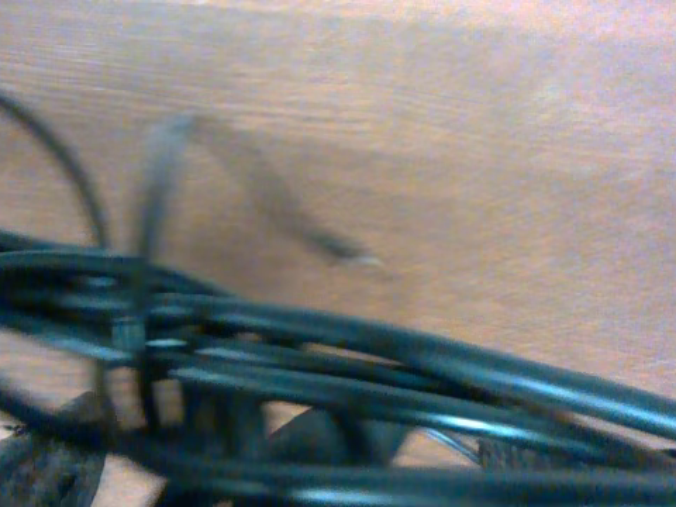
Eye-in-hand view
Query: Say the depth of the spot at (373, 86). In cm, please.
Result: 28.4 centimeters
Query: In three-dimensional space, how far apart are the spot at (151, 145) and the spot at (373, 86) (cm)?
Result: 14.1 centimeters
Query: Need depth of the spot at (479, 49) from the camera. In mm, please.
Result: 295 millimeters
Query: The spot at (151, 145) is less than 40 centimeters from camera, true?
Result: yes
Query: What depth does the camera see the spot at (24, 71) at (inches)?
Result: 11.7 inches
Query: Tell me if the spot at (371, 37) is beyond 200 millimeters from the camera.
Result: yes
